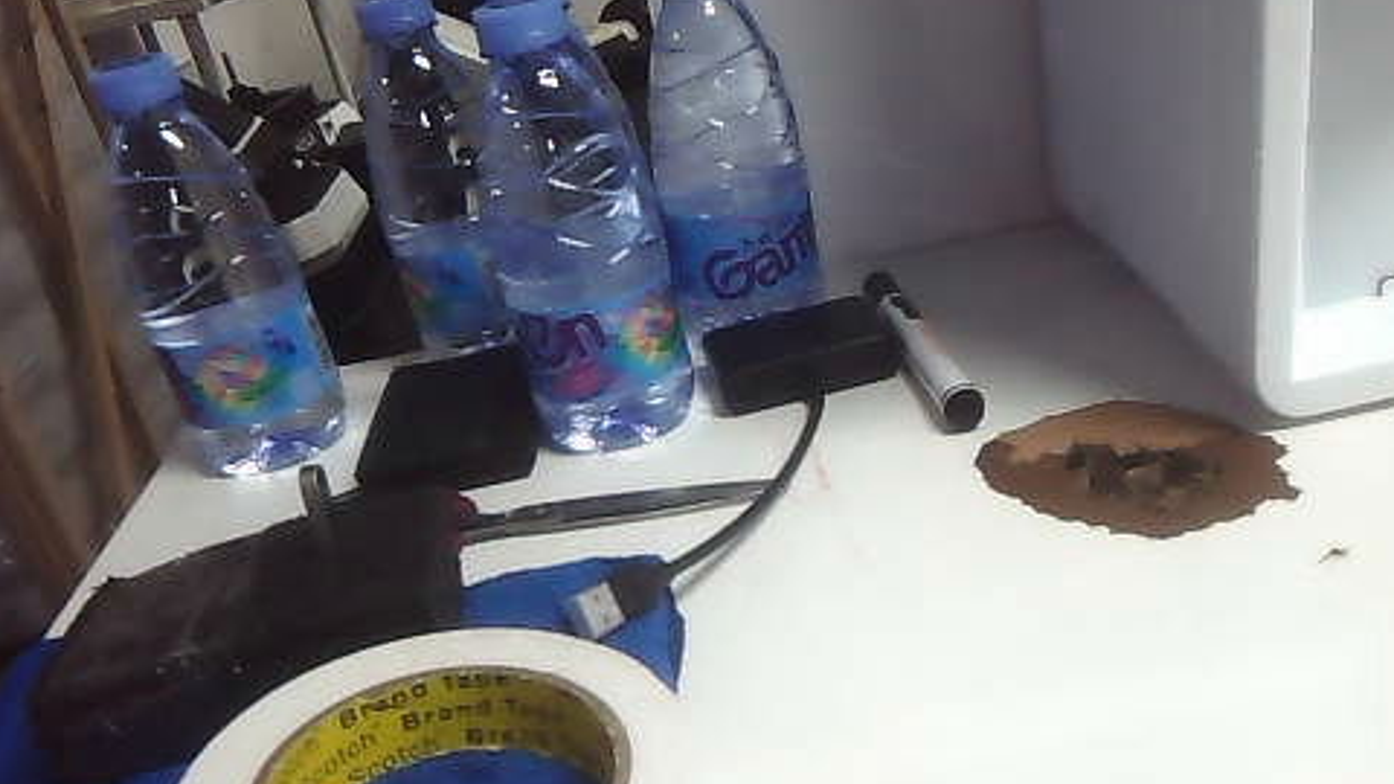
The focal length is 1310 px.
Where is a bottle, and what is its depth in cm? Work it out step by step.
Pixel: (230, 323)
Opposite edges: (136, 290), (280, 235)
Apparent span = √((280 - 136)² + (290 - 235)²) = 154 px
Physical span ≈ 6.1 cm
Depth = focal length · physical span / apparent span = 1310 · 6.1 / 154 = 51.9 cm
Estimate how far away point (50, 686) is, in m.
0.361
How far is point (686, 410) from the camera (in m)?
0.547
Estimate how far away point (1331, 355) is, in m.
0.439
